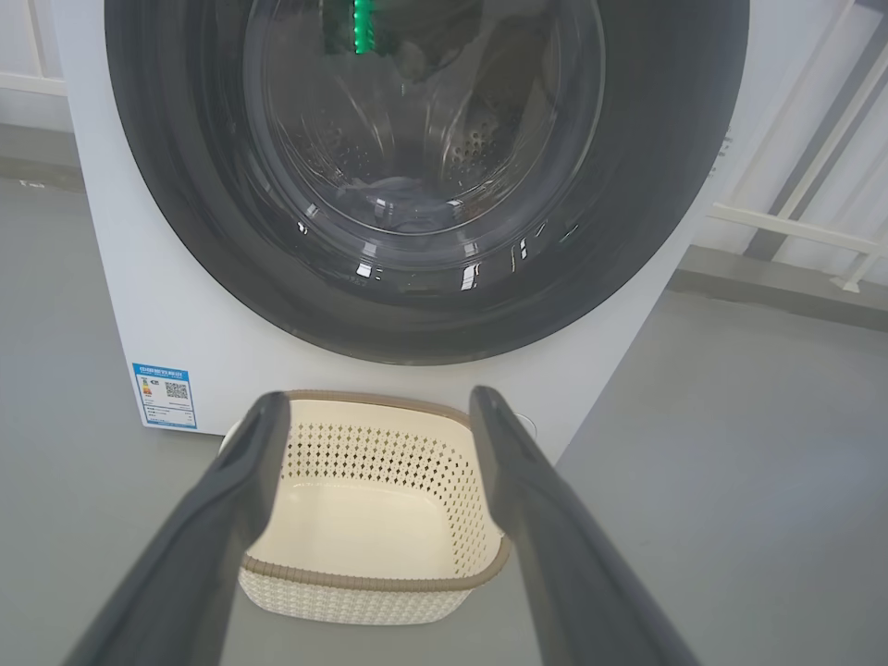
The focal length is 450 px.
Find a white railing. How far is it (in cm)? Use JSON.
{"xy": [875, 248], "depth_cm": 128.2}
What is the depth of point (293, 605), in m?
0.386
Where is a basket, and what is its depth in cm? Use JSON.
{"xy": [374, 553], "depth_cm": 50.2}
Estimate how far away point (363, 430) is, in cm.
53.3
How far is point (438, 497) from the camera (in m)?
0.560
